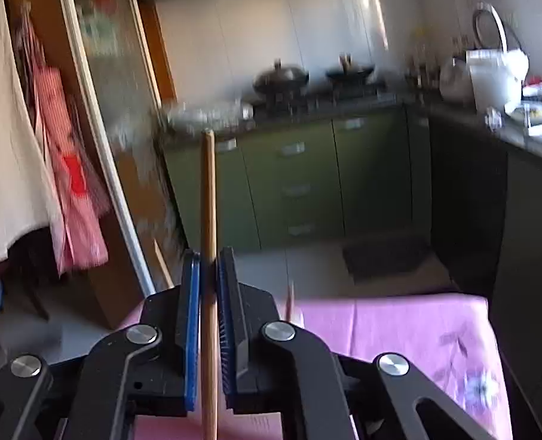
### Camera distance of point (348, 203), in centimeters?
About 196.0 cm

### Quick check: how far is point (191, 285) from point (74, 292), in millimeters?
About 2305 mm

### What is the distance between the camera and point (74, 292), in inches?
About 80.1 in

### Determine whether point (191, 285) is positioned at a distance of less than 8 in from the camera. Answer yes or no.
Yes

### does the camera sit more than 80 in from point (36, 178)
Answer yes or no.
No

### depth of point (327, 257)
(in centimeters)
About 206.3 cm

